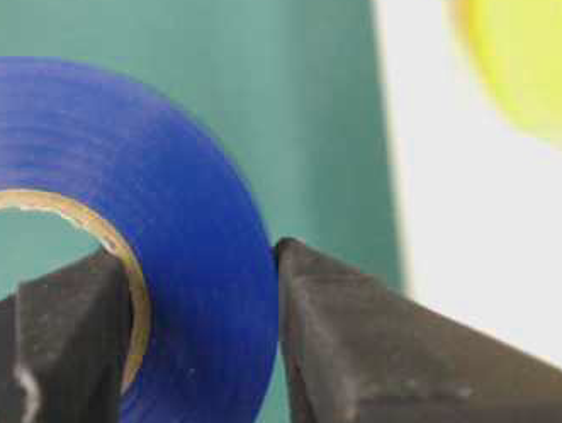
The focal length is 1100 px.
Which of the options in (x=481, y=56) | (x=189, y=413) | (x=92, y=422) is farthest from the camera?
(x=481, y=56)

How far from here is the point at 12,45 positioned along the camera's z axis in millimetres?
250

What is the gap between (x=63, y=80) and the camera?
0.451 feet

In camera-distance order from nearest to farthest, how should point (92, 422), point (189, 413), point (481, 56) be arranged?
point (92, 422), point (189, 413), point (481, 56)

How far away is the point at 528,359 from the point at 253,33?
16.8 cm

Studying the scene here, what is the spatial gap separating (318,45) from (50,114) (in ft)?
0.43

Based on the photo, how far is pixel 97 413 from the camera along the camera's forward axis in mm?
127

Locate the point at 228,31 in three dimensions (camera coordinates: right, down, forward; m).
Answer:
(-0.012, -0.042, 0.258)

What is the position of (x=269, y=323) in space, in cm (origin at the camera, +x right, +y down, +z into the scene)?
(-0.2, 1.4, 14.2)

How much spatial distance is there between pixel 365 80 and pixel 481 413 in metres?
0.18

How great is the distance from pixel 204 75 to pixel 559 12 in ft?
0.26

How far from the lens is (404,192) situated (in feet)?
0.84

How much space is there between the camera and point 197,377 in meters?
0.14

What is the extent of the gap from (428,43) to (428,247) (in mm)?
48

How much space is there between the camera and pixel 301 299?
0.405 ft

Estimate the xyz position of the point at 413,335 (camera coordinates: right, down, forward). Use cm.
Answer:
(1.3, 1.2, 10.9)

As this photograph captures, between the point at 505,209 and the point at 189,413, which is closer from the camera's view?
the point at 189,413

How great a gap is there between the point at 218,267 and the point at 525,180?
13.8 cm

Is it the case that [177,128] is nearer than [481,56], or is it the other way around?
[177,128]

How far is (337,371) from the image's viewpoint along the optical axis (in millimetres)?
102

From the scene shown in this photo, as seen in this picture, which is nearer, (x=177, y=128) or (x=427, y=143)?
(x=177, y=128)

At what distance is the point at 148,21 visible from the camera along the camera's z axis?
25.6cm

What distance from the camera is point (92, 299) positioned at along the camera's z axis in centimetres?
12.1
